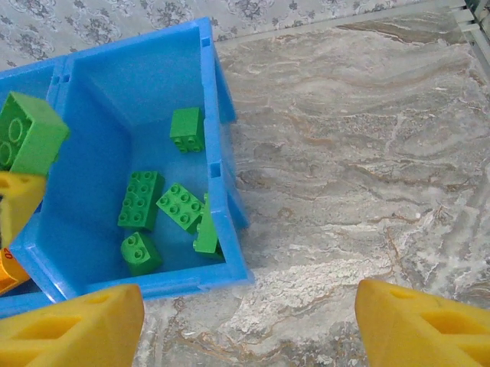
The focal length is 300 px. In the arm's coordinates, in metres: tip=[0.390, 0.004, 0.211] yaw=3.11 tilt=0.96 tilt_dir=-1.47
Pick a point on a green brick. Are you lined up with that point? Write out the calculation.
Green brick: pixel (33, 130)
Going straight down, the gripper lands at: (290, 329)
Gap right in the image ≈ -0.113 m
Gap up in the image ≈ 0.086 m
Image right, in the arm's axes = (cos(yaw), sin(yaw)) = (cos(3.11), sin(3.11)) = (-1.000, 0.032)
Image up, in the arm's axes = (-sin(yaw), cos(yaw)) = (-0.032, -1.000)
Move = gap right × image right + gap up × image up = -0.113 × (-1.000, 0.032) + 0.086 × (-0.032, -1.000) = (0.110, -0.090) m
Target = tip + move = (0.390, 0.004) + (0.110, -0.090) = (0.500, -0.086) m
Distance to move = √(0.110² + (-0.090)²) = 0.142 m
Lined up (within 0.02 m)? 0.142 ≥ 0.02, so no
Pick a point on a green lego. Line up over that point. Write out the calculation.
Green lego: pixel (138, 212)
Going straight down, the gripper lands at: (290, 329)
Gap right in the image ≈ -0.144 m
Gap up in the image ≈ 0.111 m
Image right, in the arm's axes = (cos(yaw), sin(yaw)) = (cos(3.11), sin(3.11)) = (-1.000, 0.032)
Image up, in the arm's axes = (-sin(yaw), cos(yaw)) = (-0.032, -1.000)
Move = gap right × image right + gap up × image up = -0.144 × (-1.000, 0.032) + 0.111 × (-0.032, -1.000) = (0.140, -0.116) m
Target = tip + move = (0.390, 0.004) + (0.140, -0.116) = (0.530, -0.112) m
Distance to move = √(0.140² + (-0.116)²) = 0.182 m
Already lined up (within 0.02 m)? 0.182 ≥ 0.02, so no
